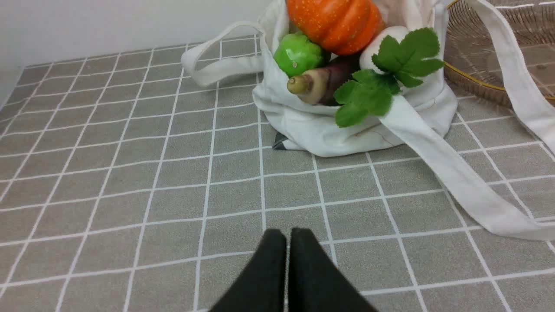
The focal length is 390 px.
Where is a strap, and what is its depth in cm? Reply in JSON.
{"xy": [497, 216], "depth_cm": 25.6}
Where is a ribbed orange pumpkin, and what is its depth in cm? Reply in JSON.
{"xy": [340, 23], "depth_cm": 31.3}
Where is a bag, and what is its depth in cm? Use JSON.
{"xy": [415, 125], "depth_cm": 26.5}
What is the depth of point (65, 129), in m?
0.399
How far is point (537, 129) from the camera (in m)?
0.314
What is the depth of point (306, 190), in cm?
30.9
